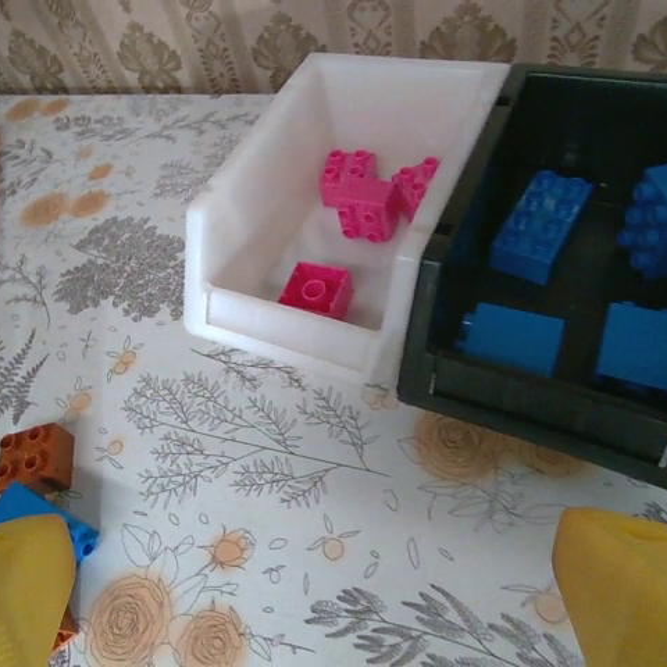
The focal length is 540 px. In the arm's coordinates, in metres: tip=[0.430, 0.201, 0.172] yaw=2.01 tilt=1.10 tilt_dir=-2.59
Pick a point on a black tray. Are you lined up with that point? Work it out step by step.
Black tray: pixel (525, 396)
Going straight down, the gripper lands at: (397, 654)
Offset right in the picture ≈ 0.066 m
Offset up in the picture ≈ 0.083 m
Picture right, in the arm's axes = (cos(yaw), sin(yaw)) = (cos(2.01), sin(2.01)) = (-0.425, 0.905)
Picture up, in the arm's axes = (-sin(yaw), cos(yaw)) = (-0.905, -0.425)
Move = offset right × picture right + offset up × picture up = 0.066 × (-0.425, 0.905) + 0.083 × (-0.905, -0.425) = (-0.103, 0.024) m
Target = tip + move = (0.430, 0.201) + (-0.103, 0.024) = (0.327, 0.225) m
Length of the move = √((-0.103)² + 0.024²) = 0.106 m
Lined up (within 0.02 m)? 0.106 ≥ 0.02, so no
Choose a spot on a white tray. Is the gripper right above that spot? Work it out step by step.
White tray: pixel (261, 228)
Going straight down, the gripper lands at: (397, 654)
Offset right in the picture ≈ -0.051 m
Offset up in the picture ≈ 0.214 m
Picture right, in the arm's axes = (cos(yaw), sin(yaw)) = (cos(2.01), sin(2.01)) = (-0.425, 0.905)
Picture up, in the arm's axes = (-sin(yaw), cos(yaw)) = (-0.905, -0.425)
Move = offset right × picture right + offset up × picture up = -0.051 × (-0.425, 0.905) + 0.214 × (-0.905, -0.425) = (-0.172, -0.137) m
Target = tip + move = (0.430, 0.201) + (-0.172, -0.137) = (0.258, 0.064) m
Length of the move = √((-0.172)² + (-0.137)²) = 0.220 m
Lined up (within 0.02 m)? 0.220 ≥ 0.02, so no
